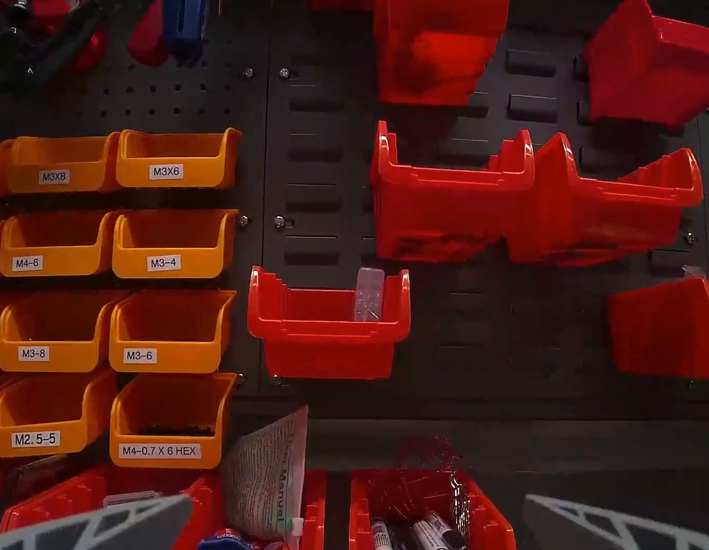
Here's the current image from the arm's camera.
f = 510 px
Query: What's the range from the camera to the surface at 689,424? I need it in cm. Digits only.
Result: 48.0
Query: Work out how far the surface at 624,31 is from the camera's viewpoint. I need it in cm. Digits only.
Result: 44.3
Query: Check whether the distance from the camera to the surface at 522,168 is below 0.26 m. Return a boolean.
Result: false
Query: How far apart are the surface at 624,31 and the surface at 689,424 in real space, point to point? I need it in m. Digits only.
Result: 0.384
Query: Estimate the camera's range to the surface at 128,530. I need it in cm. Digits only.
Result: 8.2
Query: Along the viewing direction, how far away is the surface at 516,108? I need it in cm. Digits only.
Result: 52.5
